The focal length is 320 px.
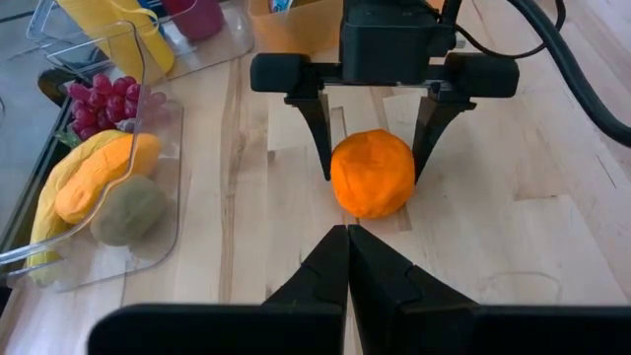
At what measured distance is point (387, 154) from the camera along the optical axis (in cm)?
25.1

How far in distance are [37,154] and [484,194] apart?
1.697ft

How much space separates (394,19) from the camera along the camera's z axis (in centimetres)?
17.0

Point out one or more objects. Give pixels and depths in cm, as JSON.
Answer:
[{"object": "orange", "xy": [372, 174], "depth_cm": 24.6}]

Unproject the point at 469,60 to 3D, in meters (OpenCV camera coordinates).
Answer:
(0.101, -0.080, 0.212)

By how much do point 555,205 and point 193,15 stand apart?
0.48 metres

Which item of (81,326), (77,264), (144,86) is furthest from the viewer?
(144,86)

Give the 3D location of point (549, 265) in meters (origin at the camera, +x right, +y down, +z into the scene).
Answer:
(0.174, 0.064, 0.238)

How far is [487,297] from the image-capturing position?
23.6 centimetres

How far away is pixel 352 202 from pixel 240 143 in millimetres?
172

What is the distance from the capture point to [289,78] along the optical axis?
22.7 centimetres

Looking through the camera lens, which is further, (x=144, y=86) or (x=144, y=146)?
(x=144, y=86)

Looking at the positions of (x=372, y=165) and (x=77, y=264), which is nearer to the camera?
(x=372, y=165)

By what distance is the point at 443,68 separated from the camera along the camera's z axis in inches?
9.13

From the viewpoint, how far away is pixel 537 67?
33.1 centimetres

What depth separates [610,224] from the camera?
0.798 feet

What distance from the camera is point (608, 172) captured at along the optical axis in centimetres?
26.3

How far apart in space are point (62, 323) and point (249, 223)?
0.644ft
